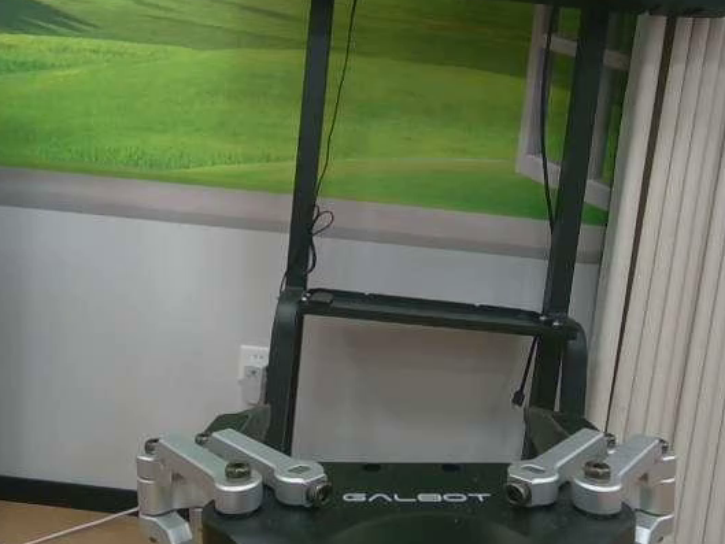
what is distance of point (450,393) to the camera
Measure in inches. Answer in JSON.
Answer: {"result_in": 37.6}
For the log: distance between point (39,363) and point (111,308) (inches)? Answer in JSON.
Answer: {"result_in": 7.6}
Estimate the camera's range to point (426,218). Measure in inches. Answer in JSON.
Answer: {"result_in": 36.1}
What is the distance between the camera and point (291,162) (inches)? Answer in JSON.
Answer: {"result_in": 36.0}
Looking at this photo, what's the depth of point (111,308) (inches)? Answer in JSON.
Answer: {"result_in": 37.7}
Checking: how far is point (526,261) from my camera right now (inches)? Answer in JSON.
Answer: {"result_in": 36.2}
What is the distance between the camera and point (39,363) (inches)? Answer in JSON.
Answer: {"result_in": 38.4}
how far away is point (529,185) from the camera in this shot
Measure in inches. Answer in JSON.
Answer: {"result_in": 35.5}
